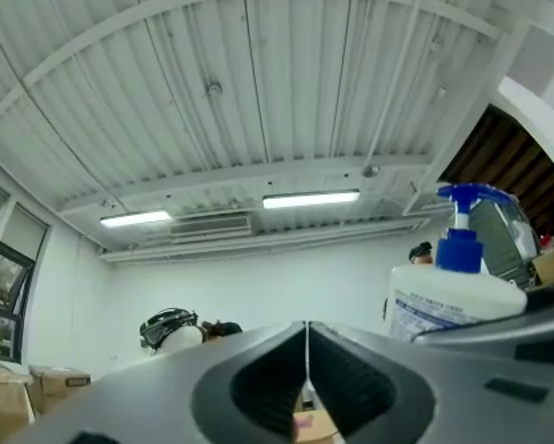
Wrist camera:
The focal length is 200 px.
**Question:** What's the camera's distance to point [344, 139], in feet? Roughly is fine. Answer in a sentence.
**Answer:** Its depth is about 6 ft.

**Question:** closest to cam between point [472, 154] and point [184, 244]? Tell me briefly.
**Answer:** point [472, 154]

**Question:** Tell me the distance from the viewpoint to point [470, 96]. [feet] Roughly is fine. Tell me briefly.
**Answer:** 4 ft, roughly.

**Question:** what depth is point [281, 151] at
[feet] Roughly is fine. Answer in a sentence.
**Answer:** I'd estimate 7 ft.

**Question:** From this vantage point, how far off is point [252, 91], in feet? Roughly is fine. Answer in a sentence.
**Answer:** I'd say 5 ft.

